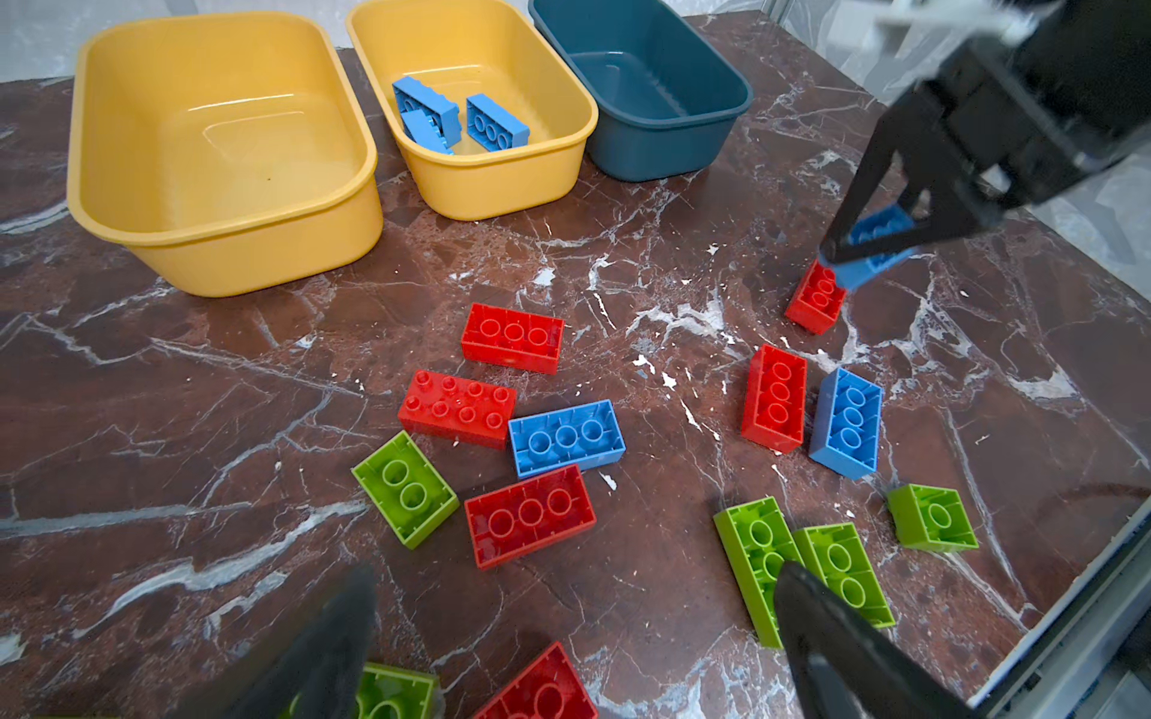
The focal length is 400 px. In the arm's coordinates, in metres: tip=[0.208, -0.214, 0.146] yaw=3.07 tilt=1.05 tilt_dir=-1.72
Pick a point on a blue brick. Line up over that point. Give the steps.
Blue brick: at (573, 435)
Going straight down, the gripper lands at: (533, 619)
Gap right in the image ≈ 0.019 m
Gap up in the image ≈ 0.088 m
Image right, in the arm's axes = (cos(yaw), sin(yaw)) = (cos(3.07), sin(3.07)) = (-0.997, 0.072)
Image up, in the arm's axes = (-sin(yaw), cos(yaw)) = (-0.072, -0.997)
Move = gap right * image right + gap up * image up = 0.019 * (-0.997, 0.072) + 0.088 * (-0.072, -0.997) = (-0.025, -0.086) m
Goal = tip + move = (0.208, -0.214) + (-0.025, -0.086) = (0.183, -0.300) m
Length of the move = sqrt((-0.025)^2 + (-0.086)^2) = 0.090 m
Lined up before the move (within 0.02 m)? 0.090 >= 0.02, so no
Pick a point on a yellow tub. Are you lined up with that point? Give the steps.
Yellow tub: at (222, 151)
Going straight down, the gripper lands at: (533, 619)
Gap right in the image ≈ -0.280 m
Gap up in the image ≈ 0.319 m
Image right, in the arm's axes = (cos(yaw), sin(yaw)) = (cos(3.07), sin(3.07)) = (-0.997, 0.072)
Image up, in the arm's axes = (-sin(yaw), cos(yaw)) = (-0.072, -0.997)
Move = gap right * image right + gap up * image up = -0.280 * (-0.997, 0.072) + 0.319 * (-0.072, -0.997) = (0.256, -0.338) m
Goal = tip + move = (0.208, -0.214) + (0.256, -0.338) = (0.464, -0.552) m
Length of the move = sqrt(0.256^2 + (-0.338)^2) = 0.424 m
Lined up (within 0.02 m)? 0.424 >= 0.02, so no
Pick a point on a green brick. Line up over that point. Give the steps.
Green brick: at (413, 498)
Going straight down, the gripper lands at: (533, 619)
Gap right in the image ≈ -0.068 m
Gap up in the image ≈ 0.052 m
Image right, in the arm's axes = (cos(yaw), sin(yaw)) = (cos(3.07), sin(3.07)) = (-0.997, 0.072)
Image up, in the arm's axes = (-sin(yaw), cos(yaw)) = (-0.072, -0.997)
Move = gap right * image right + gap up * image up = -0.068 * (-0.997, 0.072) + 0.052 * (-0.072, -0.997) = (0.064, -0.057) m
Goal = tip + move = (0.208, -0.214) + (0.064, -0.057) = (0.272, -0.271) m
Length of the move = sqrt(0.064^2 + (-0.057)^2) = 0.086 m
Lined up before the move (within 0.02 m)? 0.086 >= 0.02, so no
